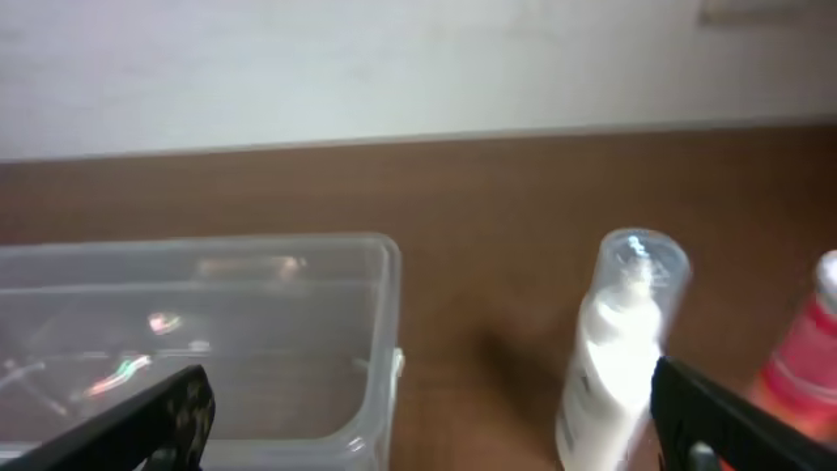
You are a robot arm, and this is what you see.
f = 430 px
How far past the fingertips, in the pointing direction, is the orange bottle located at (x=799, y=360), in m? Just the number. 0.063
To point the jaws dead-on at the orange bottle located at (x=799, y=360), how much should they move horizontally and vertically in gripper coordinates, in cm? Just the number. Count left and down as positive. (-15.6, 4.6)
